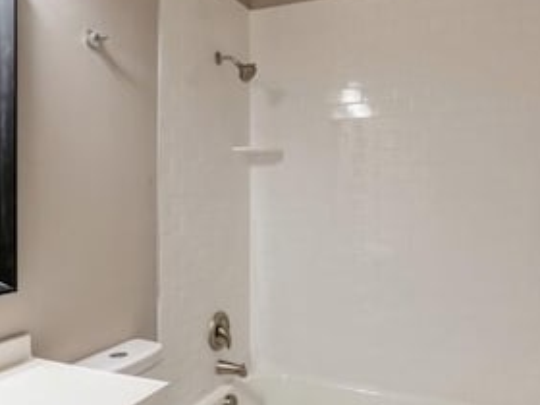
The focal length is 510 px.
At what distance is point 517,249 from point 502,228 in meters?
0.10

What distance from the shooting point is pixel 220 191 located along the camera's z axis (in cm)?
226

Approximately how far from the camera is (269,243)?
2.50 meters

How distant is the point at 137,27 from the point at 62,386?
118 cm

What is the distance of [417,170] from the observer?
2.24 metres

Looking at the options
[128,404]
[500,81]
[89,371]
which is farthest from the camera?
[500,81]

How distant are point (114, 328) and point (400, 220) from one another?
1.30 m

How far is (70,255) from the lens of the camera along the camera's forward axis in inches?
56.6

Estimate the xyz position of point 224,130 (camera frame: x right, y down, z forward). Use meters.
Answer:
(-0.21, -0.33, 2.29)

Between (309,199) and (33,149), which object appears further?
(309,199)

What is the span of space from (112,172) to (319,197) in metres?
1.08

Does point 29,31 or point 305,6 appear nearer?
point 29,31

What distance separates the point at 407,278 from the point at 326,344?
49 centimetres

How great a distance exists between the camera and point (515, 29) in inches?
82.4

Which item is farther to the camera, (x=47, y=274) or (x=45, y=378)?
(x=47, y=274)

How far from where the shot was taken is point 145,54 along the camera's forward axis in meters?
1.75

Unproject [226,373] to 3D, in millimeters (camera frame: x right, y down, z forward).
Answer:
(-199, 754, 2241)

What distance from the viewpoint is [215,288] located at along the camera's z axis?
2.22 meters

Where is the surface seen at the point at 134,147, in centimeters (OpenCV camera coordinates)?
(-47, -19, 170)

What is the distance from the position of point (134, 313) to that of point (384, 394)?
4.04ft

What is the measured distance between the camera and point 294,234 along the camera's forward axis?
2.45m

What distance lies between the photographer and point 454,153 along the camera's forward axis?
7.17 feet

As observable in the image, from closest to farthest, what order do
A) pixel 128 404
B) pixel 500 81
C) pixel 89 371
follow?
pixel 128 404
pixel 89 371
pixel 500 81
